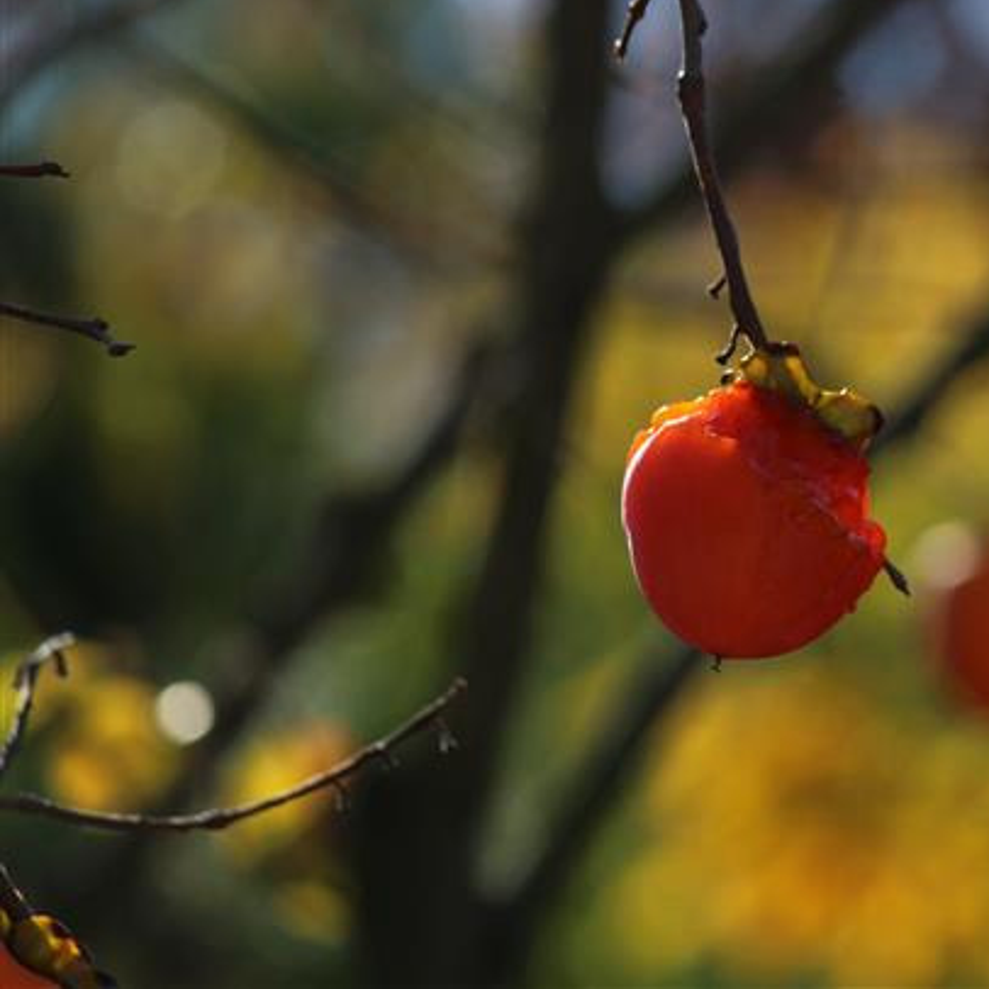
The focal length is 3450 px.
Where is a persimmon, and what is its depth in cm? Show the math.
Position in the image: (753, 510)
Edges: (724, 656), (788, 347)
Size in pixels = sqrt((788 - 724)^2 + (656 - 347)^2) = 316 px
Physical size: about 6.5 cm
Depth = focal length * physical size / size in pixels = 3450 * 6.5 / 316 = 71.0 cm
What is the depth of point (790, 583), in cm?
70.3
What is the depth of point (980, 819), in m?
1.39
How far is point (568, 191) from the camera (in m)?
0.96
